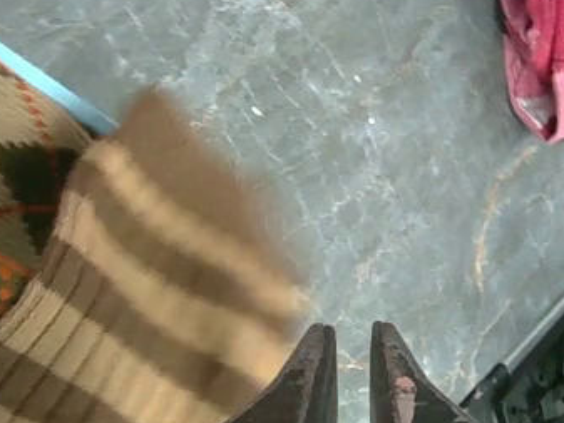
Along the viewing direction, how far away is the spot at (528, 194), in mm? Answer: 506 millimetres
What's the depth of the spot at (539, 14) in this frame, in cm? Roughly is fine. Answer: 45 centimetres
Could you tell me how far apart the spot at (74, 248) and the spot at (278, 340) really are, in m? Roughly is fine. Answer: 0.07 metres
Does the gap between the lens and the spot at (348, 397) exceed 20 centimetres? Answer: yes
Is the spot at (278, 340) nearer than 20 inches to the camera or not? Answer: yes
